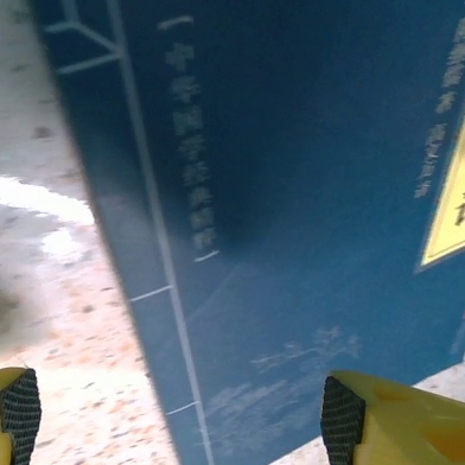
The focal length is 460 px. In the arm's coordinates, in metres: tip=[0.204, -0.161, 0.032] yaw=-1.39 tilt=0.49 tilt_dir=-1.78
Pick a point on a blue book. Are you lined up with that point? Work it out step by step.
Blue book: pixel (290, 176)
Where the gripper would land: (135, 315)
Error right in the picture ~ 0.037 m
Error up in the picture ~ 0.030 m
Picture right, in the arm's axes = (cos(yaw), sin(yaw)) = (cos(-1.39), sin(-1.39)) = (0.180, -0.984)
Picture up, in the arm's axes = (-sin(yaw), cos(yaw)) = (0.984, 0.180)
Move = error right * picture right + error up * picture up = 0.037 * (0.180, -0.984) + 0.030 * (0.984, 0.180) = (0.036, -0.031) m
Target = tip + move = (0.204, -0.161) + (0.036, -0.031) = (0.240, -0.192) m
Length of the move = sqrt(0.036**2 + (-0.031)**2) = 0.048 m
Lined up (within 0.02 m)? 0.048 >= 0.02, so no
